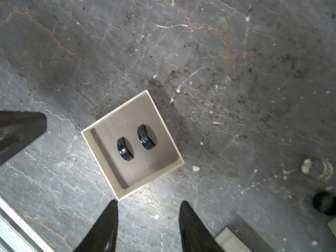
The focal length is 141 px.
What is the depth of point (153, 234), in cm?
16.8
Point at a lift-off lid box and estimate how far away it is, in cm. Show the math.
Position in the image: (103, 162)
Endpoints: (113, 110), (152, 181)
Size in pixels = sqrt((152 - 113)^2 + (181 - 110)^2) = 81 px
Real size: about 8.4 cm
Distance from the camera = focal length * real size / size in pixels = 141 * 8.4 / 81 = 14.6 cm
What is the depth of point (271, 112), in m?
0.15
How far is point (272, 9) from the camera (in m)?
0.14
